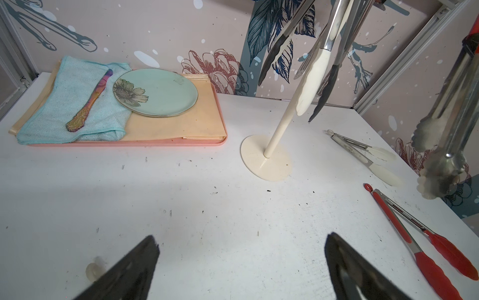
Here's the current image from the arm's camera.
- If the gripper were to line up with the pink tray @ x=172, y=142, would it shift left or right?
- Left.
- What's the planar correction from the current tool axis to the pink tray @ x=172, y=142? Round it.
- 15cm left; 7cm down.
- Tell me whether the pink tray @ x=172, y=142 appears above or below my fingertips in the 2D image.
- Above.
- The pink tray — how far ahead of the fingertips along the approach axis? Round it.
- 27cm.
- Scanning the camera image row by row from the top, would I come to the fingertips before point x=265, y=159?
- No.
